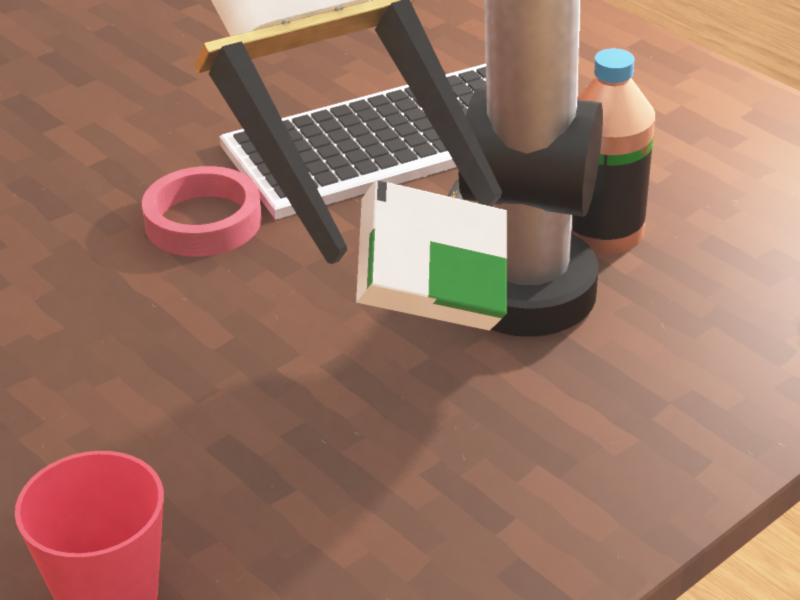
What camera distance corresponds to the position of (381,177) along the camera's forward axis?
4.424 feet

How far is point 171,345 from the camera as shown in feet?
3.927

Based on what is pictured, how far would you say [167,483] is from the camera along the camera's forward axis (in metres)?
1.080

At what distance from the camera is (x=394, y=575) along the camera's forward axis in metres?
1.011

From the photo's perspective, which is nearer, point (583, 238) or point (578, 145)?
point (578, 145)

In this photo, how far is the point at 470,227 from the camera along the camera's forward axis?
0.820 m

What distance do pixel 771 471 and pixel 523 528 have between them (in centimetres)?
18.1

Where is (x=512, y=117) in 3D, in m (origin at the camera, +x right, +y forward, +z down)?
(0.079, 1.093, -0.128)

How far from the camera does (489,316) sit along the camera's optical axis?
809 millimetres

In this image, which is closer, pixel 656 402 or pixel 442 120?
pixel 442 120

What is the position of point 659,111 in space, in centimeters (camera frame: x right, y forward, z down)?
(24.0, 144.9, -17.5)

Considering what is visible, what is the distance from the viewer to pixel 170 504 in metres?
1.064

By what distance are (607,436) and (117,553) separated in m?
0.369

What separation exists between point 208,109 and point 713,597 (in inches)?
40.39

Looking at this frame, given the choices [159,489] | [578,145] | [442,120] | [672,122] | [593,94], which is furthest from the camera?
[672,122]

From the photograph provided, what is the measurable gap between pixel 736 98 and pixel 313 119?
0.397 m

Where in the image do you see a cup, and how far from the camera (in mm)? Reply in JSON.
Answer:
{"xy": [92, 521], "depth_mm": 1004}

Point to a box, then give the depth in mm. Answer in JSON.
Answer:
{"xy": [432, 256], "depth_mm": 803}

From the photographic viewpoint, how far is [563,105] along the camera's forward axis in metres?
1.090
